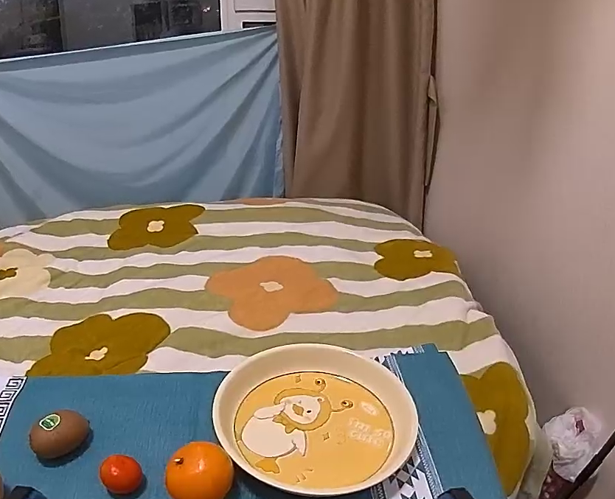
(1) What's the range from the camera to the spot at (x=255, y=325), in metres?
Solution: about 0.899 m
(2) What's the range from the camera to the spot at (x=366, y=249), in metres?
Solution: about 1.216 m
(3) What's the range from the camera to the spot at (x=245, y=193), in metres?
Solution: about 1.758 m
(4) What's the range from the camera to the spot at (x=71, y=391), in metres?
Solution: about 0.454 m
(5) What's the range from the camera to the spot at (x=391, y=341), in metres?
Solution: about 0.859 m
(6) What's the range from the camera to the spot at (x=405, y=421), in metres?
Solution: about 0.418 m
